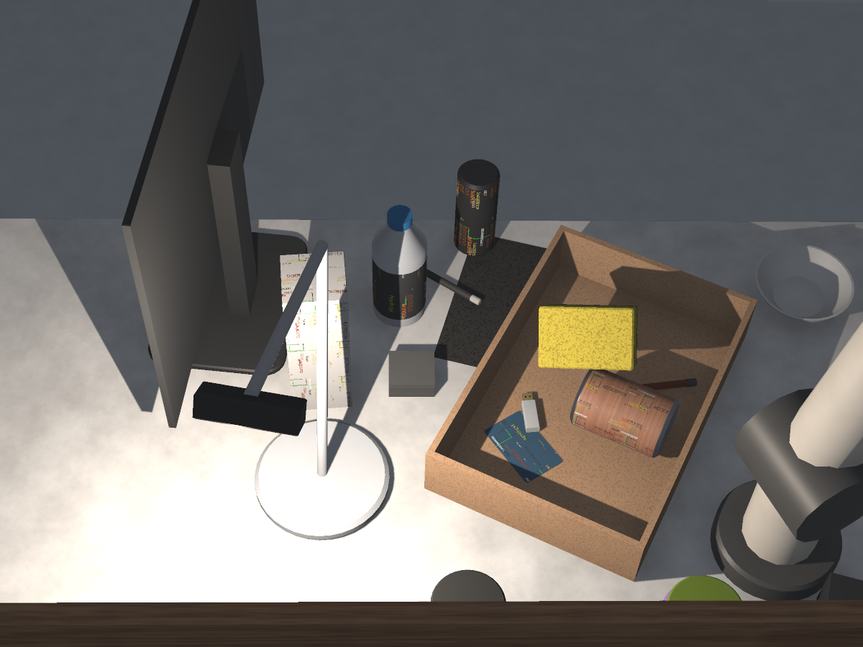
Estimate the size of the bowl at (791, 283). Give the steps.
True span ≈ 12.0 cm
Edges: (756, 283), (853, 283)
Span in pixels = 853 - 756 = 97 px
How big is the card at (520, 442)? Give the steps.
True span ≈ 8.3 cm
Edges: (502, 420), (544, 472)
Span in pixels = √((544 - 502)² + (472 - 420)²) = 67 px
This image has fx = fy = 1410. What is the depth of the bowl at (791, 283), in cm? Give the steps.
Depth = focal length × true span / span in pixels = 1410 × 12.0 / 97 = 174.4 cm
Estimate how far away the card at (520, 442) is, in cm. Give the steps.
Depth = focal length × true span / span in pixels = 1410 × 8.3 / 67 = 174.7 cm
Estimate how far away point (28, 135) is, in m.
3.001
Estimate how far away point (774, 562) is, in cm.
153.5
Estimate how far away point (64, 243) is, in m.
1.832
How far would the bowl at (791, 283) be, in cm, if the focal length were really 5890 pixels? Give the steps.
Depth = focal length × true span / span in pixels = 5890 × 12.0 / 97 = 728.7 cm
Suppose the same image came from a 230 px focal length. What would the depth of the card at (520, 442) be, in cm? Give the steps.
Depth = focal length × true span / span in pixels = 230 × 8.3 / 67 = 28.5 cm
